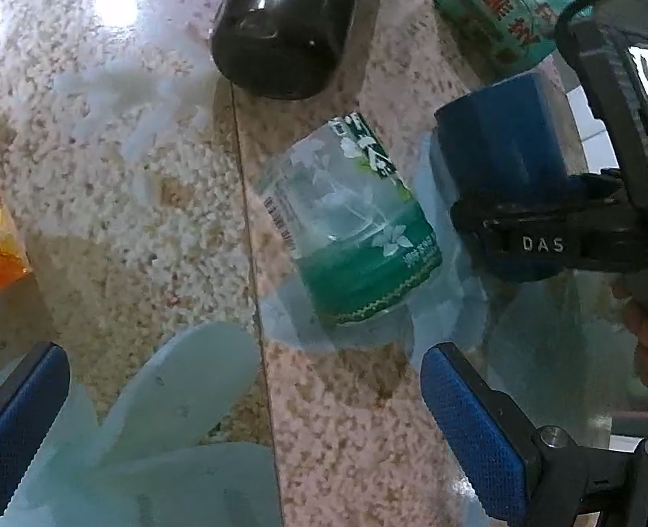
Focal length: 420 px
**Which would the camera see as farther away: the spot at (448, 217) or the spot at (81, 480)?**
The spot at (448, 217)

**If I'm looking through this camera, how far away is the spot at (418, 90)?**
26.6 cm

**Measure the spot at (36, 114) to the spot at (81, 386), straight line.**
14.5 cm

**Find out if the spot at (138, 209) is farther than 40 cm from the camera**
Nope

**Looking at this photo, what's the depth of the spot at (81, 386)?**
17.2 cm

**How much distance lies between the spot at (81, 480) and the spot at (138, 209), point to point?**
14.4 cm

